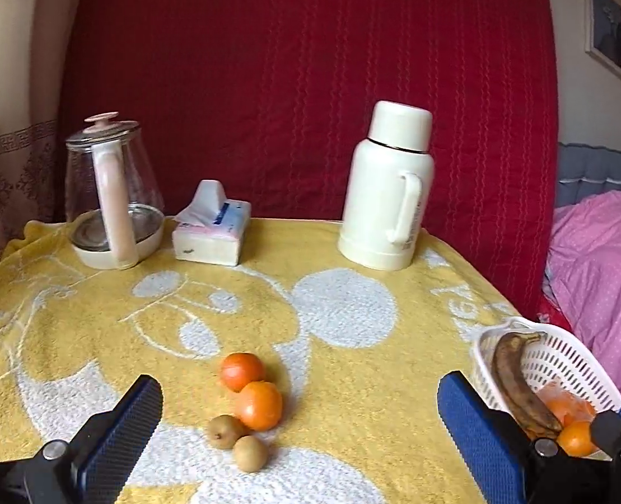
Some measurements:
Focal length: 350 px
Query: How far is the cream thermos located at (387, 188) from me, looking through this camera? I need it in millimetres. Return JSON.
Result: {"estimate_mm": 463}
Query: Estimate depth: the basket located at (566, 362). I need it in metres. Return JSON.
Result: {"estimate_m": 0.293}
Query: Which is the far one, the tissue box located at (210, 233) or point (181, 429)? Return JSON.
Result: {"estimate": "tissue box located at (210, 233)"}
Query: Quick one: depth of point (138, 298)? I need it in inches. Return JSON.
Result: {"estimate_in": 14.5}
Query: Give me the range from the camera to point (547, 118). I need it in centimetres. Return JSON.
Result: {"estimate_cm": 101.1}
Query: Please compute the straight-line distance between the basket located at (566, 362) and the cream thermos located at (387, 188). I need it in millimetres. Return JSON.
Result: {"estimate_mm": 323}
